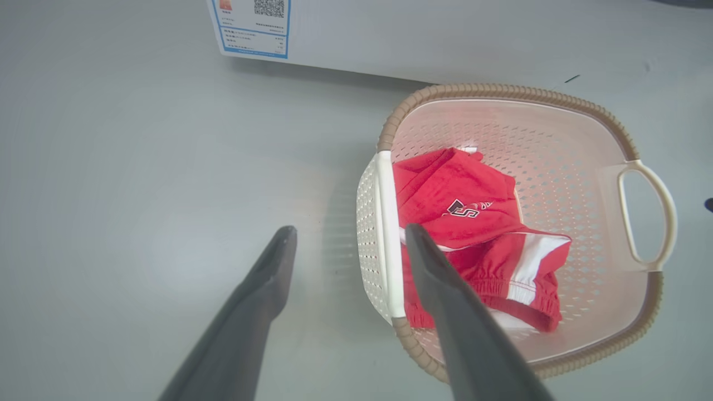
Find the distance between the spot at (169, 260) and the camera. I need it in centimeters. around 27.7 cm
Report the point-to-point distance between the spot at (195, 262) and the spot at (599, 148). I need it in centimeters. around 44.9 cm
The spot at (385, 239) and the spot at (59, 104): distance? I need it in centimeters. around 36.6 cm
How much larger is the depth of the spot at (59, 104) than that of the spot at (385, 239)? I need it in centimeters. around 8.7 cm
